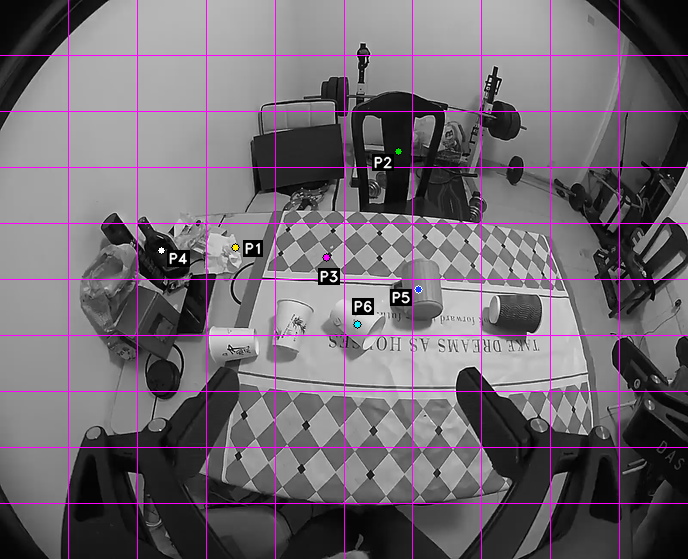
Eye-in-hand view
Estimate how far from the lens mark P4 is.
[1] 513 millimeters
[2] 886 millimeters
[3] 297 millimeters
1

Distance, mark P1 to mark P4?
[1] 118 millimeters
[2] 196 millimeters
2

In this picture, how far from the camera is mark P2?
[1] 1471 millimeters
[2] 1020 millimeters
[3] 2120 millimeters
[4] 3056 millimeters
2

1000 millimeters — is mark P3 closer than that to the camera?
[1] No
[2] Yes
2

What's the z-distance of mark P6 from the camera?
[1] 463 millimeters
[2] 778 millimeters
1

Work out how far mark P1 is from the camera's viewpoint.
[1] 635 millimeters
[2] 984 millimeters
1

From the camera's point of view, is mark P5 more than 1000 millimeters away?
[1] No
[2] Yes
1

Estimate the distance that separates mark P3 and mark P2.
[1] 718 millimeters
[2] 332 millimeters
1

